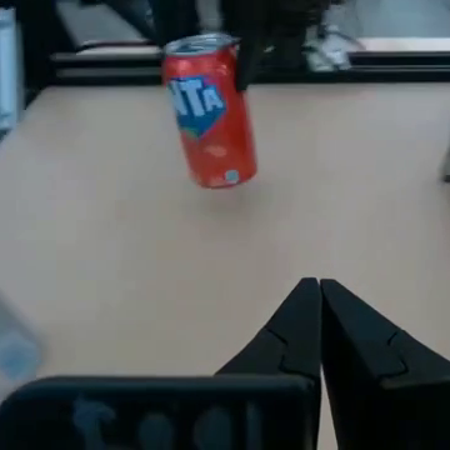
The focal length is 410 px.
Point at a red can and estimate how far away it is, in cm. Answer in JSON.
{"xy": [199, 63], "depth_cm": 29.7}
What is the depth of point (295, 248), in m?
0.362
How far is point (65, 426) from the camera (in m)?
0.034
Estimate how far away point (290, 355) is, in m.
0.065
